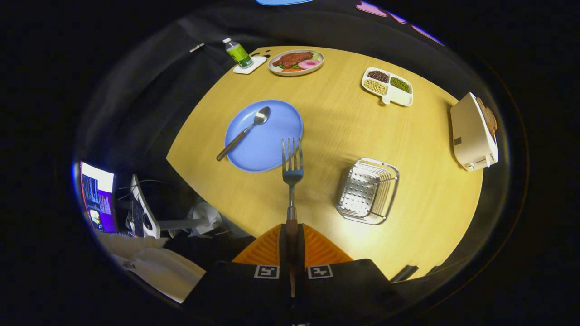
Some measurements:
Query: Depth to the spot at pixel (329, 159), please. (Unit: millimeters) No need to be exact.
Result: 301 mm
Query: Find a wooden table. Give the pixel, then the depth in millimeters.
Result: (344, 122), 313 mm
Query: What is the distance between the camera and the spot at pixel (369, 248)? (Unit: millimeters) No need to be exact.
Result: 233 mm
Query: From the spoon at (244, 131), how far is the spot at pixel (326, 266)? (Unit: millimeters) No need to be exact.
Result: 353 mm
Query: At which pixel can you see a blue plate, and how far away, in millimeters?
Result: (272, 141), 335 mm
